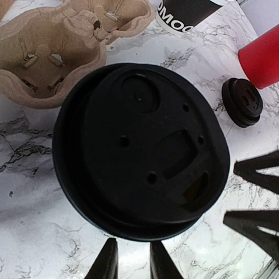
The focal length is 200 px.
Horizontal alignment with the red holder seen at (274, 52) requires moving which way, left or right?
right
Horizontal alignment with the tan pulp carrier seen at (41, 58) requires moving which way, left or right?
left
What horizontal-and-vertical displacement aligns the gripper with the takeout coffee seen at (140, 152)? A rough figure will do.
0 inches to the right, 2 inches up
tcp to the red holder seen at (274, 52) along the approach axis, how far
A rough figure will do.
about 10 inches
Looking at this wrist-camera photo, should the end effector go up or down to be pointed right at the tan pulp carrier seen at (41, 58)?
up
